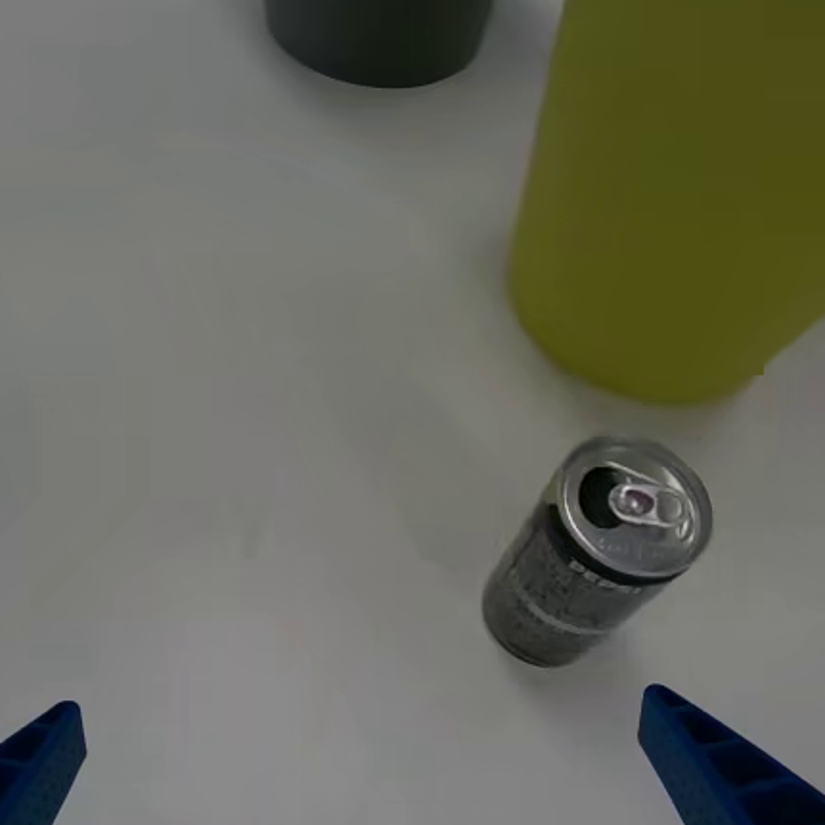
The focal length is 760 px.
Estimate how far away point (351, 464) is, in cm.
35.4
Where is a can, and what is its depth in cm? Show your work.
Pixel: (609, 529)
Edge pixels: (540, 501), (642, 603)
Apparent size = sqrt((642 - 540)^2 + (603 - 501)^2) = 144 px
True size ≈ 4.7 cm
Depth = focal length * true size / apparent size = 760 * 4.7 / 144 = 24.8 cm
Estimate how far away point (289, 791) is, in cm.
27.8
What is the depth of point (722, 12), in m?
0.226
